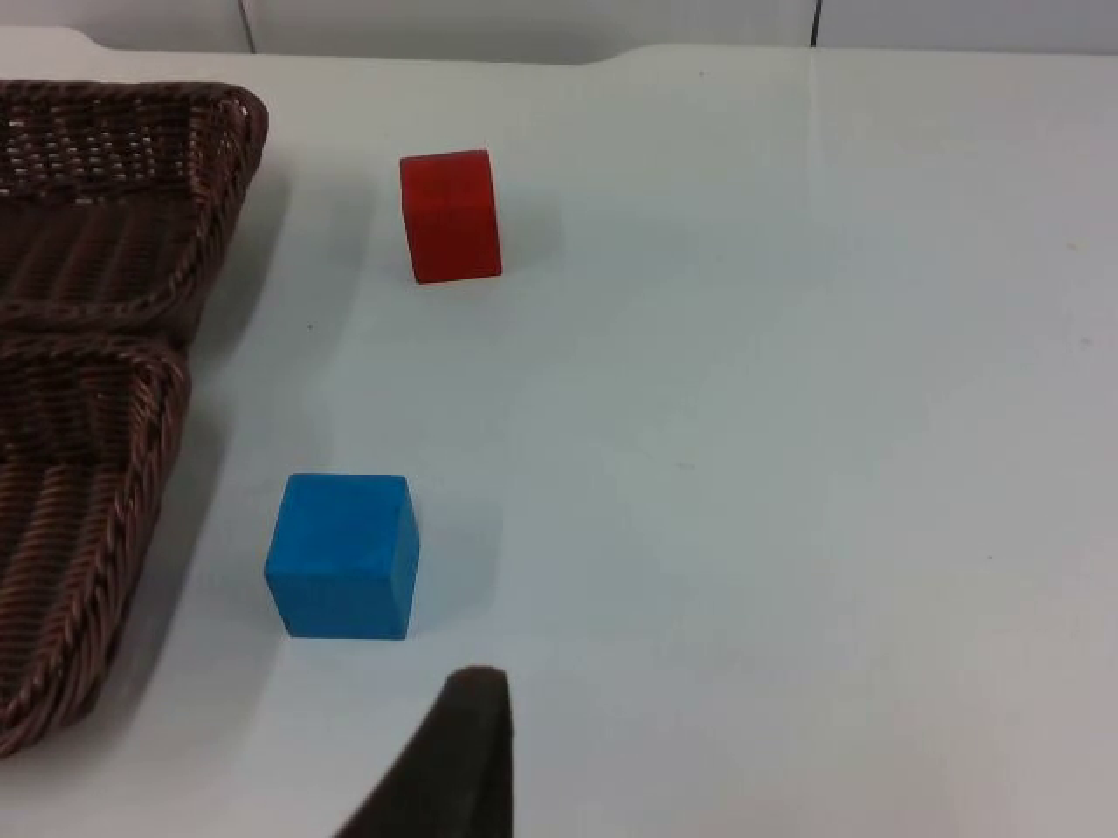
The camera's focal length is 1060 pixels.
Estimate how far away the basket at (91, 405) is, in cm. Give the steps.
True span ≈ 15.7 cm
Edges: (94, 337), (94, 702)
Span in the image = 702 - 337 = 365 px
Distance from the camera = focal length · true span / span in the image = 1060 · 15.7 / 365 = 45.6 cm
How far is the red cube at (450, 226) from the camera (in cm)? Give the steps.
True span ≈ 6.6 cm
Edges: (443, 153), (456, 278)
Span in the image = √((456 - 443)² + (278 - 153)²) = 126 px
Distance from the camera = focal length · true span / span in the image = 1060 · 6.6 / 126 = 55.5 cm
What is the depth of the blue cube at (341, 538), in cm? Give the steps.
True span ≈ 6.6 cm
Edges: (341, 475), (341, 636)
Span in the image = 636 - 475 = 161 px
Distance from the camera = focal length · true span / span in the image = 1060 · 6.6 / 161 = 43.5 cm
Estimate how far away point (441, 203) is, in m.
0.551
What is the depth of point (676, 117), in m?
0.679
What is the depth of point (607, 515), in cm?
47.7
